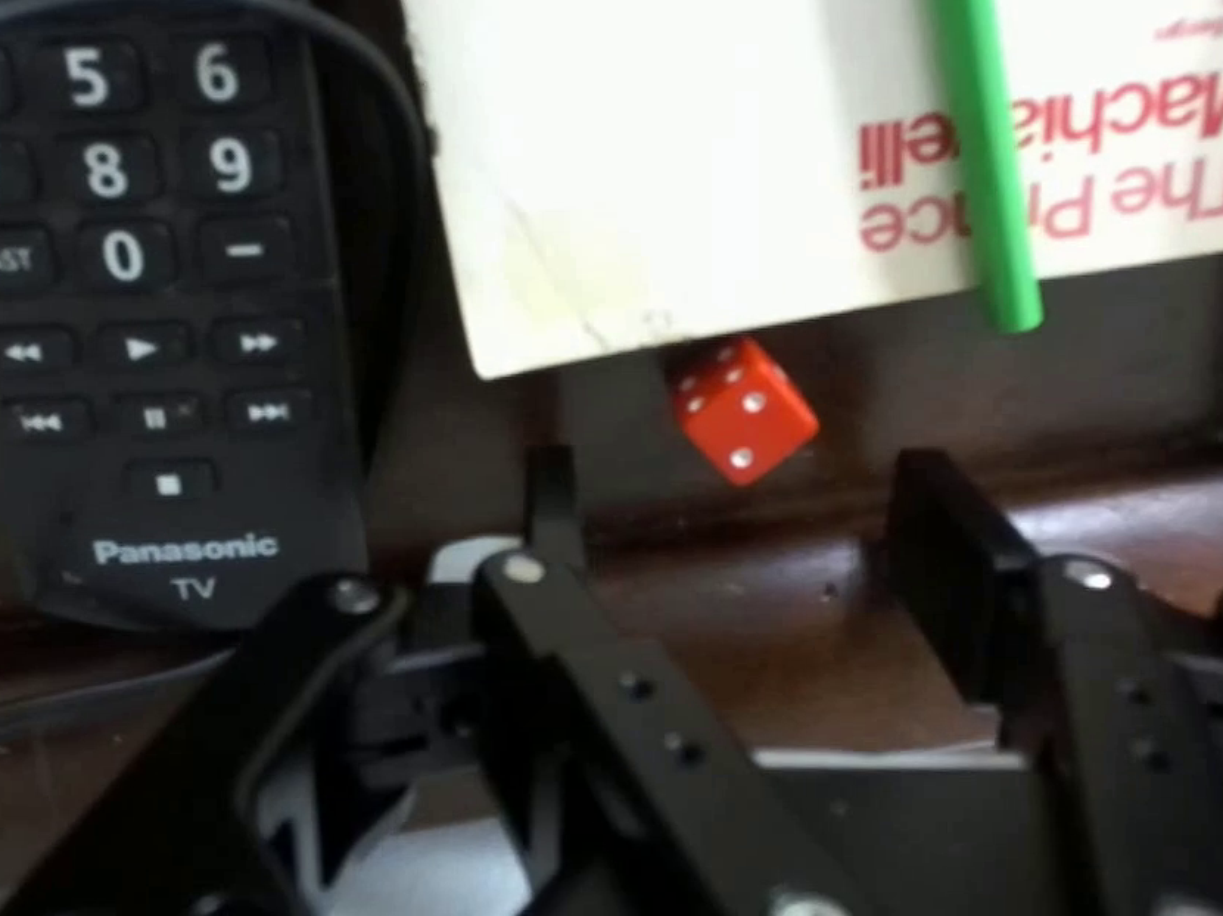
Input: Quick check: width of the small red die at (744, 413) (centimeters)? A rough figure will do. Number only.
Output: 2
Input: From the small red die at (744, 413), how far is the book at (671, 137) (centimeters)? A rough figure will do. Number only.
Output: 4
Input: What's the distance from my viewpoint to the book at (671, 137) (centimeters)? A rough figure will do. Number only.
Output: 15
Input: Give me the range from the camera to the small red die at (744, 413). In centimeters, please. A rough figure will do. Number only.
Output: 16
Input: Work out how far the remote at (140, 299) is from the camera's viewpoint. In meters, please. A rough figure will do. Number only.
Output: 0.14
